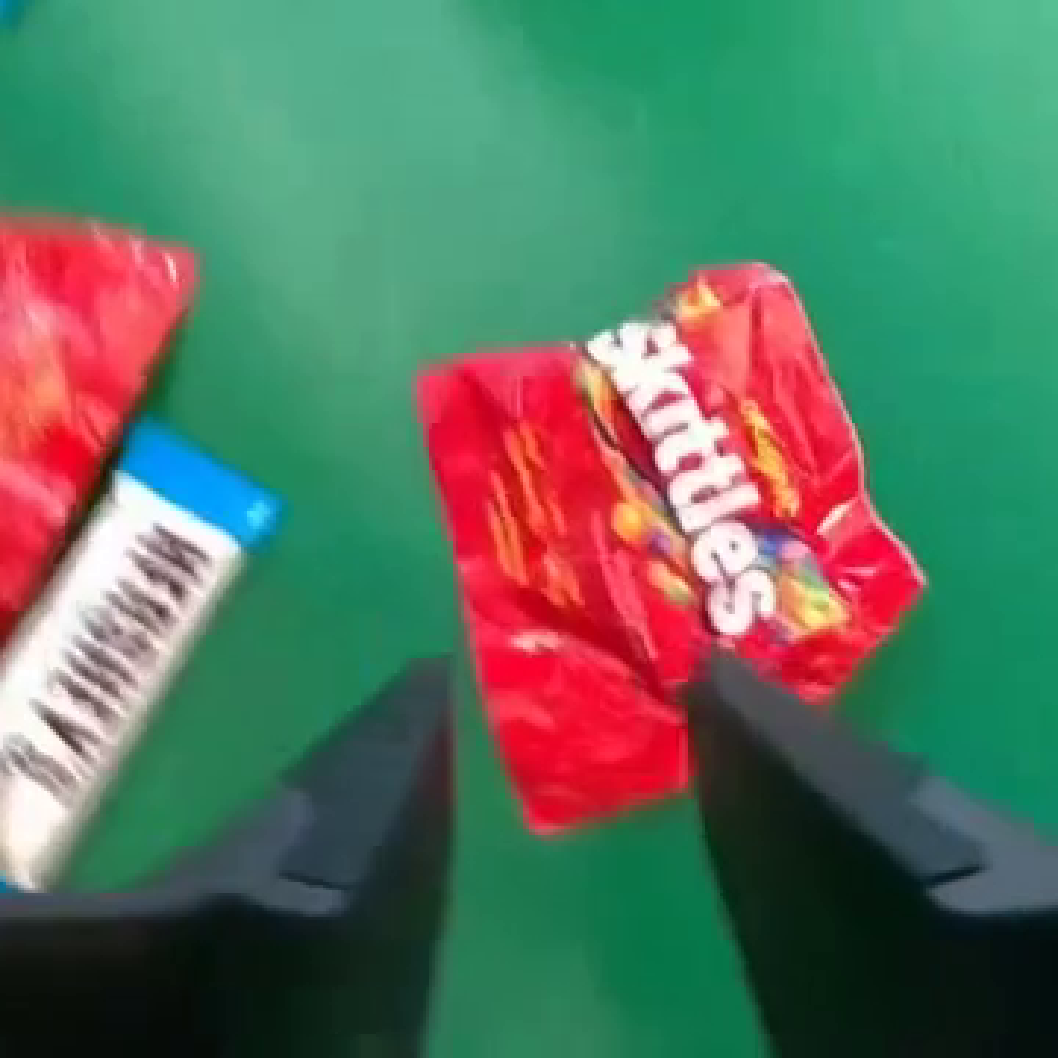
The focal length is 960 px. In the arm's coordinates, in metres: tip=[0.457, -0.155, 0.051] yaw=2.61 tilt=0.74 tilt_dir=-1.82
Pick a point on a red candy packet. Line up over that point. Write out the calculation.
Red candy packet: at (668, 530)
Going straight down, the gripper lands at: (629, 740)
Offset right in the picture ≈ 0.009 m
Offset up in the picture ≈ 0.033 m
Picture right, in the arm's axes = (cos(yaw), sin(yaw)) = (cos(2.61), sin(2.61)) = (-0.862, 0.507)
Picture up, in the arm's axes = (-sin(yaw), cos(yaw)) = (-0.507, -0.862)
Move = offset right · picture right + offset up · picture up = 0.009 · (-0.862, 0.507) + 0.033 · (-0.507, -0.862) = (-0.024, -0.024) m
Goal = tip + move = (0.457, -0.155) + (-0.024, -0.024) = (0.433, -0.179) m
Length of the move = √((-0.024)² + (-0.024)²) = 0.034 m
Lined up before moving (within 0.02 m)? 0.034 ≥ 0.02, so no
